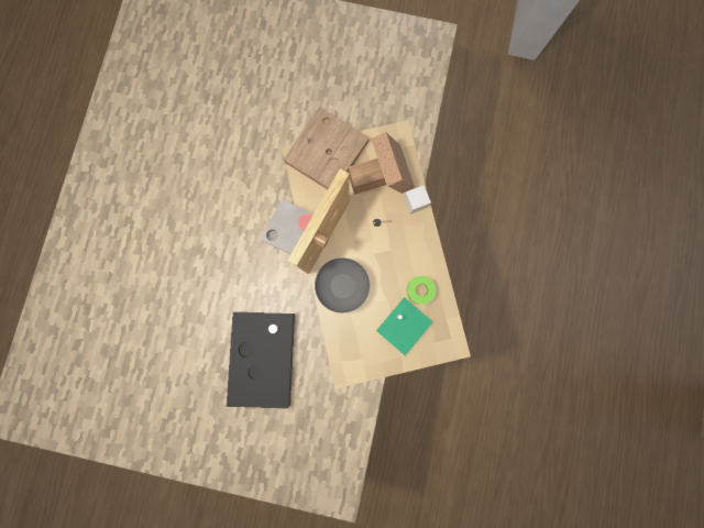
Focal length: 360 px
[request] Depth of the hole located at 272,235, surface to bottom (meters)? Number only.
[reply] 0.02
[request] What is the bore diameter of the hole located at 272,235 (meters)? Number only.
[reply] 0.03
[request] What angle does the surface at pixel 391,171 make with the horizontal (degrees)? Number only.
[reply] 26
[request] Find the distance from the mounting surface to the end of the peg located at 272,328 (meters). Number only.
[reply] 0.01
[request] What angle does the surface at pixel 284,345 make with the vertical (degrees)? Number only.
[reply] 90
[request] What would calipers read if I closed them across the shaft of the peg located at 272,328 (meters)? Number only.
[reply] 0.02
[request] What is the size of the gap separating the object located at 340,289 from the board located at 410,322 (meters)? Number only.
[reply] 0.07
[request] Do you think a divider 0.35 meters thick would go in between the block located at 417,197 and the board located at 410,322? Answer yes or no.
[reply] No
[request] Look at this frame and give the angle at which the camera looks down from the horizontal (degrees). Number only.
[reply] 84
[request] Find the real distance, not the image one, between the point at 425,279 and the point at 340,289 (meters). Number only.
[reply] 0.21
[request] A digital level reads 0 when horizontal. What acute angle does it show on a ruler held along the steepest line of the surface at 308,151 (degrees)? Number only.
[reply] 0
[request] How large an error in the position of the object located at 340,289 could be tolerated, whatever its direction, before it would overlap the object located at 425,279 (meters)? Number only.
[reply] 0.10
